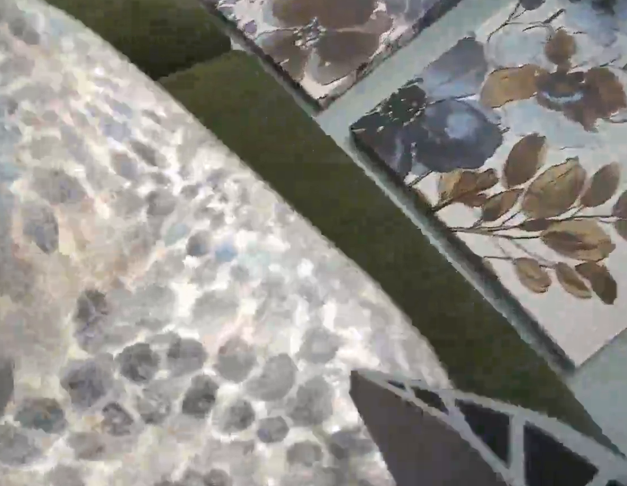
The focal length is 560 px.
Comparing point x=403, y=35 with point x=467, y=483, the object at greater depth is point x=403, y=35.
For point x=415, y=4 versus point x=549, y=276, closer to the camera is point x=549, y=276.
The estimated depth of point x=511, y=29 from the camera is 118 centimeters.
The distance from the camera to point x=600, y=251 comes out to 101 centimeters.
The distance from the camera to point x=553, y=99 is 111 centimeters.
